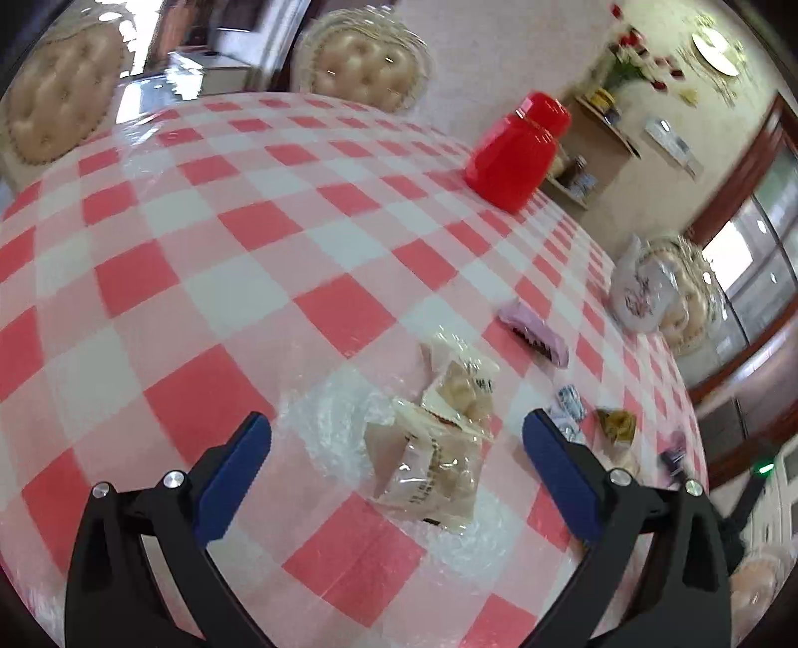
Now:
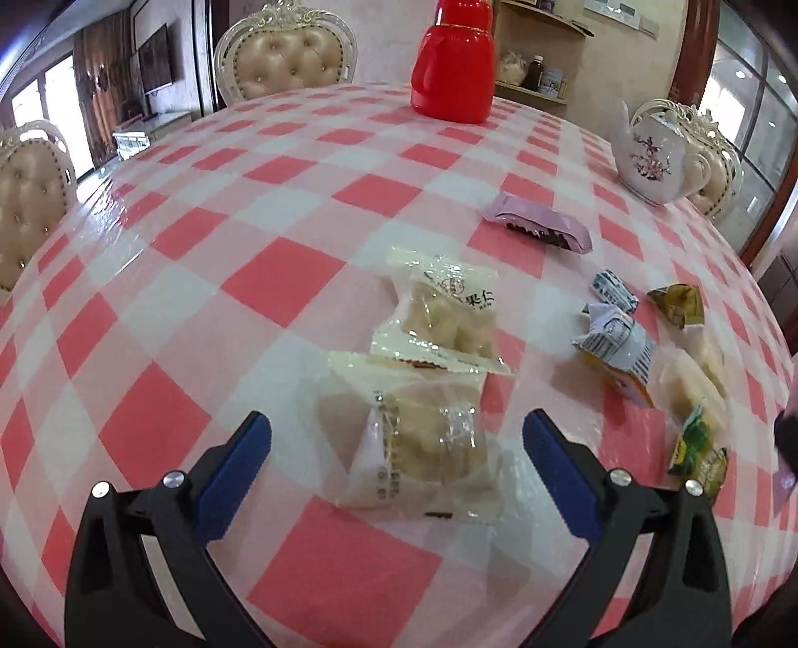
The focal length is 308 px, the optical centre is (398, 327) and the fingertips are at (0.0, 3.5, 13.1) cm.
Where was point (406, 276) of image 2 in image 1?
[446, 353]
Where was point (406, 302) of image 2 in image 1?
[444, 373]
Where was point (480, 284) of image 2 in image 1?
[487, 373]
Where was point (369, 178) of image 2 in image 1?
[421, 244]
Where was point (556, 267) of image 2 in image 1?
[537, 372]
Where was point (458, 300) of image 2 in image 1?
[474, 383]
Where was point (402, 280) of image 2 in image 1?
[443, 355]
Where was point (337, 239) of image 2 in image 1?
[392, 295]
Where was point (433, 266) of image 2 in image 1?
[462, 350]
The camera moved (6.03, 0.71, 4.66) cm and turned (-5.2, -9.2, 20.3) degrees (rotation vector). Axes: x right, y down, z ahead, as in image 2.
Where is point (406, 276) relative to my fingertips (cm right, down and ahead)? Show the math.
Same point in image 1: (446, 353)
Lens distortion: small
Without the rotation = (446, 353) rotated by (5.2, 9.2, -20.3) degrees = (499, 298)
Shift in x = 499 − 406 = 93 px
Pixels from centre = 499 − 398 = 101 px
Depth = (focal length × move right − pixels from centre × move ahead) ÷ shift = (308 × 6.03 − 101 × 4.66) ÷ 93 = (1857.24 − 470.66) ÷ 93 = 1386.58 ÷ 93 = 14.9 cm
Right of the camera = (x − centre x) × depth ÷ focal length = (406 − 398) × 14.9 ÷ 308 = 0.4 cm
Down from the camera = (y − centre y) × depth ÷ focal length = (276 − 327) × 14.9 ÷ 308 = -2.5 cm
From the fingertips = (right, down, depth) − fingertips = (0.4, -2.5, 14.9) − (0.0, 3.5, 13.1) = (0.4, -6.0, 1.8) cm
Between the fingers? no
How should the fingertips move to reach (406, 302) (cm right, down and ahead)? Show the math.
Same point in image 1: (444, 373)
Lens distortion: small
Without the rotation = (444, 373) rotated by (5.2, 9.2, -20.3) degrees = (504, 318)
Shift in x = 504 − 406 = 98 px
Pixels from centre = 504 − 398 = 106 px
Depth = (focal length × move right − pixels from centre × move ahead) ÷ shift = (308 × 6.03 − 106 × 4.66) ÷ 98 = (1857.24 − 493.96) ÷ 98 = 1363.28 ÷ 98 = 13.9 cm
Right of the camera = (x − centre x) × depth ÷ focal length = (406 − 398) × 13.9 ÷ 308 = 0.4 cm
Down from the camera = (y − centre y) × depth ÷ focal length = (302 − 327) × 13.9 ÷ 308 = -1.1 cm
From the fingertips = (right, down, depth) − fingertips = (0.4, -1.1, 13.9) − (0.0, 3.5, 13.1) = (0.4, -4.6, 0.8) cm
Between the fingers? no
